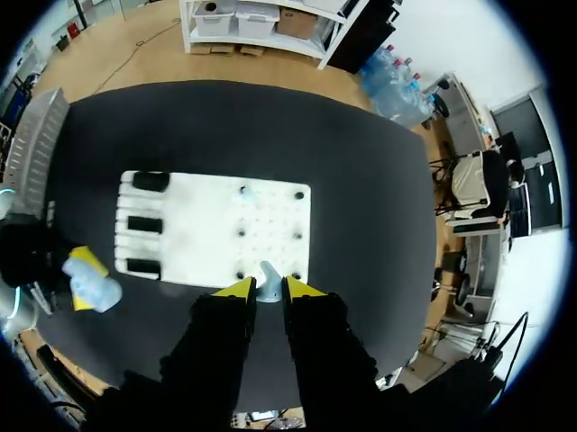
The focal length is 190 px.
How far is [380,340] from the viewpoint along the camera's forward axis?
0.964ft

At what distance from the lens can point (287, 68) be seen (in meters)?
1.204

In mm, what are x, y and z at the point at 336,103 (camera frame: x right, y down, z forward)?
(122, -218, 331)

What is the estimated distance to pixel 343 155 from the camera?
317mm

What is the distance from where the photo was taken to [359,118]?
1.117ft

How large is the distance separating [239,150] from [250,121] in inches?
2.19

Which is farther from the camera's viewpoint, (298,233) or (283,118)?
(283,118)

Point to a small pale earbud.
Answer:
[268,275]

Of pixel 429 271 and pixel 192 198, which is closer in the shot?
pixel 192 198

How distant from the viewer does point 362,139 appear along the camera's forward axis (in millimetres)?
334

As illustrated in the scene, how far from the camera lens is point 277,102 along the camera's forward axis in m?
0.299

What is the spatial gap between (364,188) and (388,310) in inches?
10.07

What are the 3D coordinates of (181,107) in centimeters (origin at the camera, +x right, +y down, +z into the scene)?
(-16.1, -17.4, 26.0)

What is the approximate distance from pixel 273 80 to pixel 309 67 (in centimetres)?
39.8

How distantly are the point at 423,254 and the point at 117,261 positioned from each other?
23.70 inches

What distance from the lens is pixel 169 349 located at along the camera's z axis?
212 millimetres

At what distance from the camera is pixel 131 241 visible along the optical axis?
8.51 inches

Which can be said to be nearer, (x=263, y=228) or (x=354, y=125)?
(x=263, y=228)
